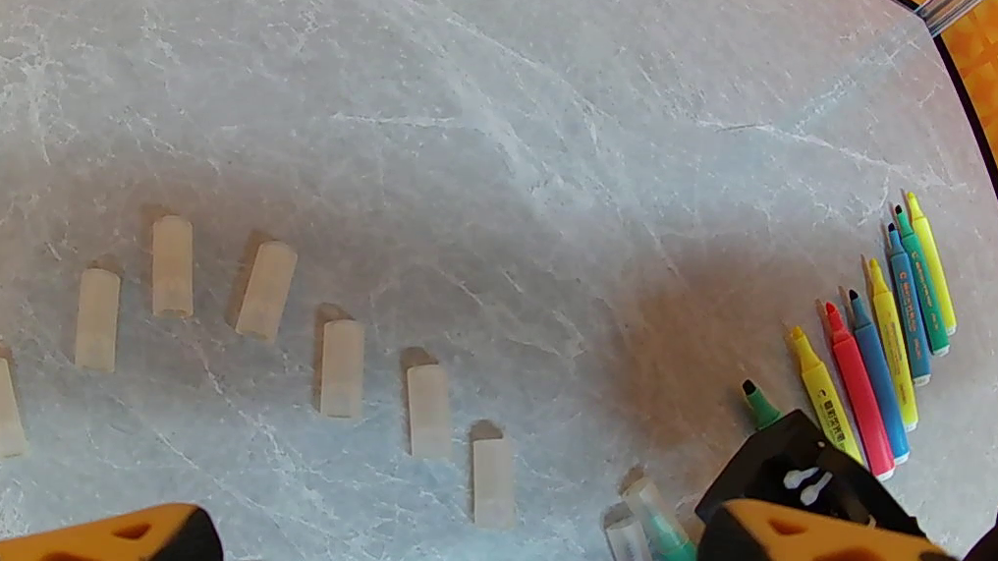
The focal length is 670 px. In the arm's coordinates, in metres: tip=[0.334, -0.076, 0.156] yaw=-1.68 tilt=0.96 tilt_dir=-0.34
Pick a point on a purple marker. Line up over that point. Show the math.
Purple marker: pixel (628, 541)
Where the gripper would land: (283, 505)
Error right in the image ≈ 0.146 m
Error up in the image ≈ -0.020 m
Image right, in the arm's axes = (cos(yaw), sin(yaw)) = (cos(-1.68), sin(-1.68)) = (-0.109, -0.994)
Image up, in the arm's axes = (-sin(yaw), cos(yaw)) = (0.994, -0.109)
Move = error right × image right + error up × image up = 0.146 × (-0.109, -0.994) + (-0.020) × (0.994, -0.109) = (-0.036, -0.143) m
Goal = tip + move = (0.334, -0.076) + (-0.036, -0.143) = (0.298, -0.219) m
Distance to move = √((-0.036)² + (-0.143)²) = 0.147 m
Lined up before moving (within 0.02 m)? 0.147 ≥ 0.02, so no
